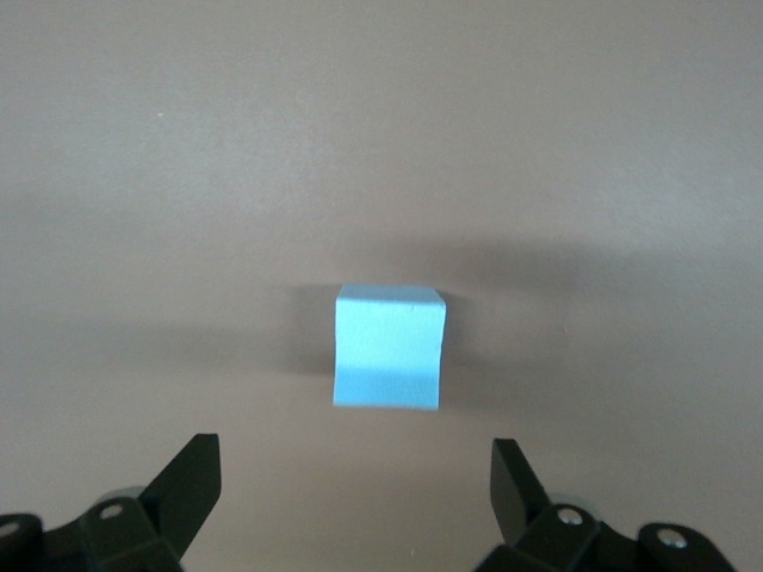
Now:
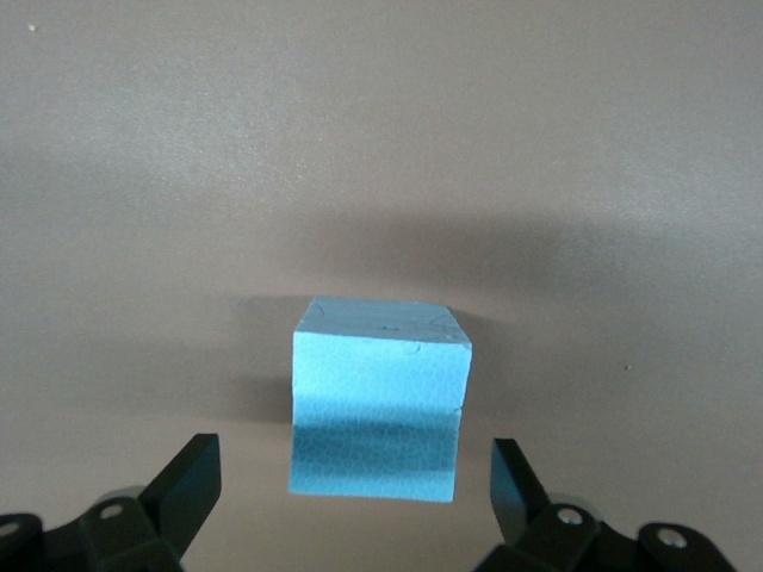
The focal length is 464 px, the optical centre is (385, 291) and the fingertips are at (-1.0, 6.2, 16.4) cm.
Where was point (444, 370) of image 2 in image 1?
[428, 321]
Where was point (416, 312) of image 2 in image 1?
[413, 290]
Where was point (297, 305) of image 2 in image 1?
[332, 290]
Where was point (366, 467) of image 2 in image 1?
[382, 388]
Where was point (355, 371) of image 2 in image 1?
[373, 325]
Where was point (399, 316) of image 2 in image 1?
[401, 292]
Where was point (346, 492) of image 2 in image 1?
[371, 404]
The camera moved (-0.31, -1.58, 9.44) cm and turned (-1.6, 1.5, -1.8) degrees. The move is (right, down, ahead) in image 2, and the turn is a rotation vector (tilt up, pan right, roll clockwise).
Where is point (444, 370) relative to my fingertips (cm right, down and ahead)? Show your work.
Match in image 1: (428, 321)
Lens distortion: small
Corrected for the turn = (428, 321) rotated by (1.6, -1.5, 1.8) degrees = (415, 309)
Disparity in y = 309 - 370 = -61 px
Pixels from centre = 309 - 291 = 18 px
Depth = (focal length * move down - pixels from centre * move ahead) / disparity = (464 * (-1.58) - 18 * 9.44) / (-61) = (-733.12 - 169.92) / (-61) = -903.04 / (-61) = 14.8 cm
Right of the camera = (x - centre x) * depth / focal length = (444 - 385) * 14.8 / 464 = 1.9 cm
Down from the camera = (y - centre y) * depth / focal length = (370 - 291) * 14.8 / 464 = 2.5 cm
From the fingertips = (right, down, depth) - fingertips = (1.9, 2.5, 14.8) - (-1.0, 6.2, 16.4) = (2.9, -3.7, -1.6) cm
Is that point where the fingertips would close? no
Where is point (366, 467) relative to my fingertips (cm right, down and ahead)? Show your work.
Match in image 1: (382, 388)
Lens distortion: small
Corrected for the turn = (382, 388) rotated by (1.6, -1.5, 1.8) degrees = (367, 374)
Disparity in y = 374 - 467 = -93 px
Pixels from centre = 374 - 291 = 83 px
Depth = (focal length * move down - pixels from centre * move ahead) / disparity = (464 * (-1.58) - 83 * 9.44) / (-93) = (-733.12 - 783.52) / (-93) = -1516.64 / (-93) = 16.3 cm
Right of the camera = (x - centre x) * depth / focal length = (366 - 385) * 16.3 / 464 = -0.7 cm
Down from the camera = (y - centre y) * depth / focal length = (467 - 291) * 16.3 / 464 = 6.2 cm
From the fingertips = (right, down, depth) - fingertips = (-0.7, 6.2, 16.3) - (-1.0, 6.2, 16.4) = (0.3, 0.0, -0.1) cm
Is that point where the fingertips would close? yes
